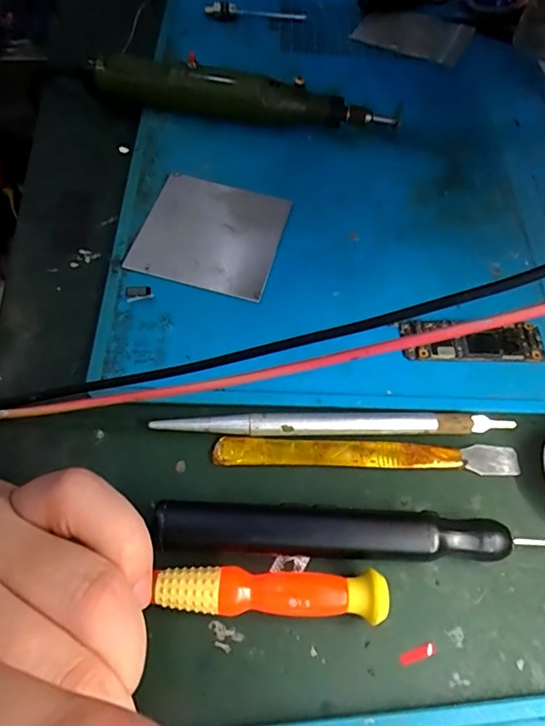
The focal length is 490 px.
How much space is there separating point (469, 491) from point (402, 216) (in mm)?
143

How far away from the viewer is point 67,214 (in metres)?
0.25

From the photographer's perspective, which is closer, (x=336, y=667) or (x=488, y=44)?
(x=336, y=667)

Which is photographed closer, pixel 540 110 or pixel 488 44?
pixel 540 110

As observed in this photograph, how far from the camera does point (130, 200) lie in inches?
9.71

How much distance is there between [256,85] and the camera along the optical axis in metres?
0.26

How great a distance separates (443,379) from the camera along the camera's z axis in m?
0.21

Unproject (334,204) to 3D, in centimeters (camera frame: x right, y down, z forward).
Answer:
(3.2, -8.2, 25.3)

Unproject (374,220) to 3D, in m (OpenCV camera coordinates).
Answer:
(0.053, -0.074, 0.253)

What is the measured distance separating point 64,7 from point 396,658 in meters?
0.48

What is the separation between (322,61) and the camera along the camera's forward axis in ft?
1.01

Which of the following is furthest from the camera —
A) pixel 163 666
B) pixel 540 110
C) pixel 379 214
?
pixel 540 110

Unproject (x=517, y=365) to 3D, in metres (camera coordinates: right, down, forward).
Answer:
(0.108, 0.001, 0.215)

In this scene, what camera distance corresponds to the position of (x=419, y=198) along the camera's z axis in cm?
26.2

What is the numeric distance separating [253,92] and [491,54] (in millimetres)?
173

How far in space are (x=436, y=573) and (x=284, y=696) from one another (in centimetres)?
6.6

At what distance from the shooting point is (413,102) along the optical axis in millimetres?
295

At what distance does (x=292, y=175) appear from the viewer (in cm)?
26.3

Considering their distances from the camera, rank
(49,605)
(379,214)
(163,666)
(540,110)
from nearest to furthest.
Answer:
1. (49,605)
2. (163,666)
3. (379,214)
4. (540,110)

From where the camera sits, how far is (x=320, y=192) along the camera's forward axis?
10.09 inches

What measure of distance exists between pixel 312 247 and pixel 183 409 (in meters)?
0.10

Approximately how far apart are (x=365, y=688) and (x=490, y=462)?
9.5cm

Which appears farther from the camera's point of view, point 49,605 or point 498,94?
point 498,94
